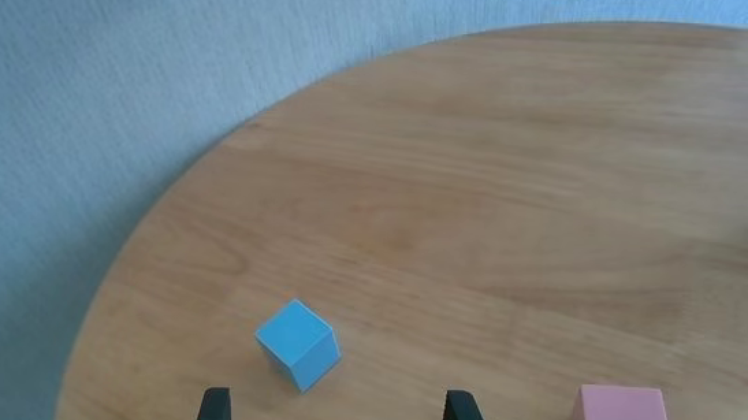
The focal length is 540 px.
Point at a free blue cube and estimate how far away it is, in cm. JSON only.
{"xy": [300, 342], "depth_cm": 27.5}
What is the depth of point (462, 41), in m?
0.478
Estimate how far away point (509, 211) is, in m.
0.340
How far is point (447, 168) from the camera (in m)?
0.378
